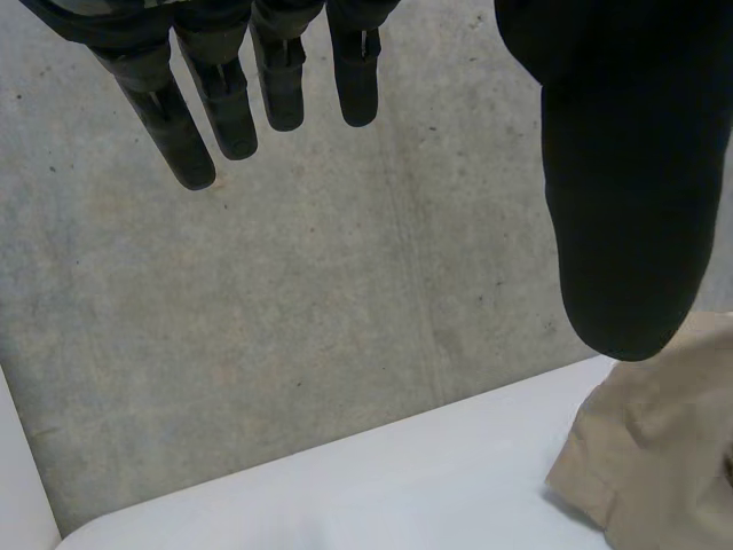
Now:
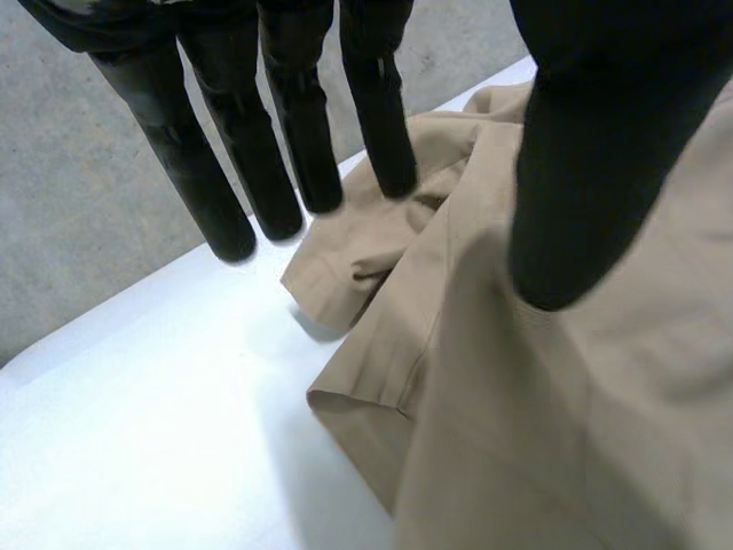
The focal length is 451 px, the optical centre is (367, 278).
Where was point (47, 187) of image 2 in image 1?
[178, 373]
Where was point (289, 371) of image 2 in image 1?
out of view
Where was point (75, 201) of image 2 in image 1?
[195, 389]
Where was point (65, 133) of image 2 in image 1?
[212, 331]
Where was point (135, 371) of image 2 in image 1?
out of view
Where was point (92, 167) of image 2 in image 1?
[221, 364]
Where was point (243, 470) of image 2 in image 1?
out of view
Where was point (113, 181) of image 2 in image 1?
[234, 380]
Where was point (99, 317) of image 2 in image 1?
[172, 514]
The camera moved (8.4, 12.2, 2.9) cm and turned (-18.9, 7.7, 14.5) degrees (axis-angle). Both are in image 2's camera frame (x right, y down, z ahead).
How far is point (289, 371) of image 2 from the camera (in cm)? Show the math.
Same point in image 1: out of view, so can't triangulate
Estimated depth: about 30.0 cm
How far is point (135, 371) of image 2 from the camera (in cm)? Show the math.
Same point in image 1: out of view, so can't triangulate
Estimated depth: about 39.9 cm
